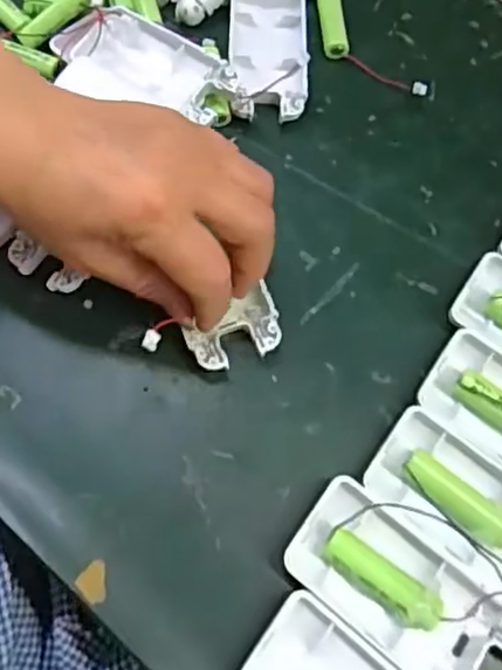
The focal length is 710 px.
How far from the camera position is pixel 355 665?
12.20 inches

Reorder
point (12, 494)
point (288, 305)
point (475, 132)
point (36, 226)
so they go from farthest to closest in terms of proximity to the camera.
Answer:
point (475, 132) → point (288, 305) → point (12, 494) → point (36, 226)

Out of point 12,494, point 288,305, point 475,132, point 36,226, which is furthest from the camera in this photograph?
point 475,132

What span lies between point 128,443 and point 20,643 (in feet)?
0.43

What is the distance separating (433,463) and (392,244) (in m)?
0.11

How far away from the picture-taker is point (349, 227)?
0.37 meters

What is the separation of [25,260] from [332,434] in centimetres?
16.9

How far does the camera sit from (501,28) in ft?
1.38

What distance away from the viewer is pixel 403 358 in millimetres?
354

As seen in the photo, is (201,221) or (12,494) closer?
(201,221)

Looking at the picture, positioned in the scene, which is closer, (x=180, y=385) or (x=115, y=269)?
(x=115, y=269)

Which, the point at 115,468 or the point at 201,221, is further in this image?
the point at 115,468

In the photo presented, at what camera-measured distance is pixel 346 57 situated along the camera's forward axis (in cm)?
40.3

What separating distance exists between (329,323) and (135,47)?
19.3cm

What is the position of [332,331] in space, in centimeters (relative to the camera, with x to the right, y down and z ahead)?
(3.9, -0.3, 35.6)

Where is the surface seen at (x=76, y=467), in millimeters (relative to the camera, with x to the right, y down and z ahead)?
(-79, 57, 329)

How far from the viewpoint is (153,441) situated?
33.6 cm

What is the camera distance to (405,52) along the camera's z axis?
413 millimetres

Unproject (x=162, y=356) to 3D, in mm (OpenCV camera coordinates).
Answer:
(-44, 9, 348)

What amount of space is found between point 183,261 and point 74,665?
0.22m

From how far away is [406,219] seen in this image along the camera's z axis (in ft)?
1.24

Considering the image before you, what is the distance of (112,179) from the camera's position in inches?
10.45

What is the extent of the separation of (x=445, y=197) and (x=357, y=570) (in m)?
0.19
